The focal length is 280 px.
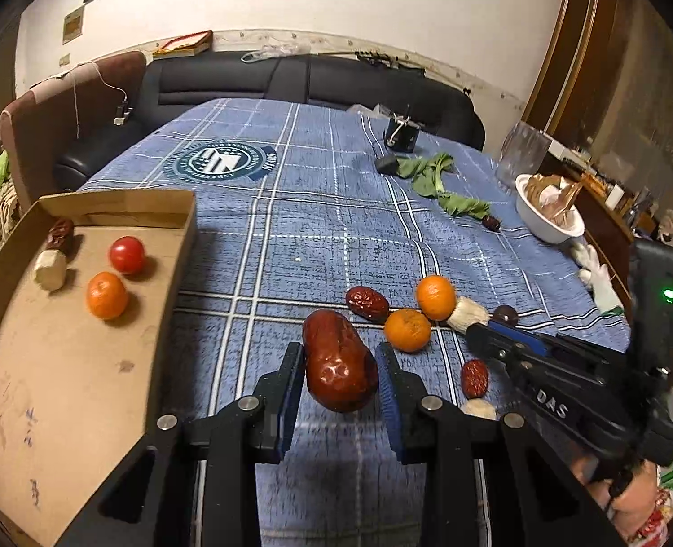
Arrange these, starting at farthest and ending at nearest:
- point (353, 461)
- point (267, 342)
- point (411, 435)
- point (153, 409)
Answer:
1. point (267, 342)
2. point (353, 461)
3. point (153, 409)
4. point (411, 435)

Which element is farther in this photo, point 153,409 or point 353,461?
point 353,461

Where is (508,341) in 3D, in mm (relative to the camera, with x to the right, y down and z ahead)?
(113, 44, 152)

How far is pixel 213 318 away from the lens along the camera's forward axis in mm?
174

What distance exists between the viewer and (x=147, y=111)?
1.017 meters

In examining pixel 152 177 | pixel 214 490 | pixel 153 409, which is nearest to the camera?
pixel 214 490

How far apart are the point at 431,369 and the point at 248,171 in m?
0.293

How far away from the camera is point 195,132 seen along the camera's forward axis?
1.231 feet

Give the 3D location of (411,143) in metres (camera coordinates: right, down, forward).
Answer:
(0.134, -0.234, 0.444)

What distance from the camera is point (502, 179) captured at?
464 mm

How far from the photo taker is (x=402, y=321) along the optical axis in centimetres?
17.7

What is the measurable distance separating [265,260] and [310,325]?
0.105 metres

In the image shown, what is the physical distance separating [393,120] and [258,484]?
0.519 m

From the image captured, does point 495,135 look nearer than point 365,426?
No

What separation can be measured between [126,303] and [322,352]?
0.143 metres

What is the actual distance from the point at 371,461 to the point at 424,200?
0.992 feet

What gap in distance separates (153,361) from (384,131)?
21.86 inches

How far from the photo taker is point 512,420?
0.062m

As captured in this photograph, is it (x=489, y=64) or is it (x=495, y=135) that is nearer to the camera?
(x=489, y=64)

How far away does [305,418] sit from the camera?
143 millimetres

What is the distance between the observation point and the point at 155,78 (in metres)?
0.945

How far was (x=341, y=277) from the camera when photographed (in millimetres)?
223

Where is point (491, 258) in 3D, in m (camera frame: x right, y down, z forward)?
(0.178, -0.018, 0.282)
